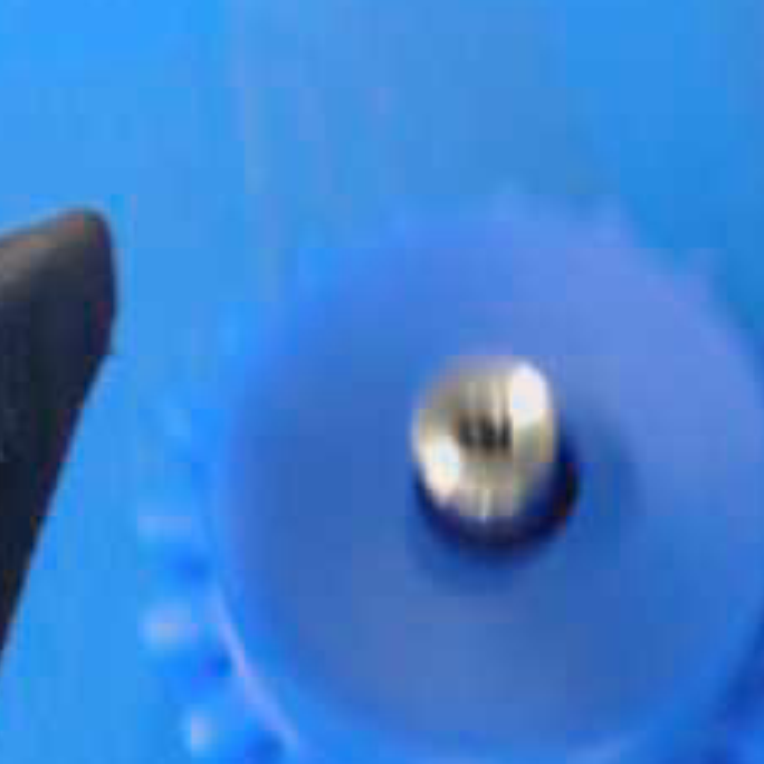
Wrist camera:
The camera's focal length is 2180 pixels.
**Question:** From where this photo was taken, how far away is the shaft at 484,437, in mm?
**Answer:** I'd say 177 millimeters.

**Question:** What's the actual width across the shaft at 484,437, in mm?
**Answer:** My estimate is 12 millimeters.

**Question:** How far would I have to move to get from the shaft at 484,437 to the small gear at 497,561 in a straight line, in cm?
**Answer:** Close to 1 centimeter.

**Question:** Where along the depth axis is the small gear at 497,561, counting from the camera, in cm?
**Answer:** Close to 18 centimeters.

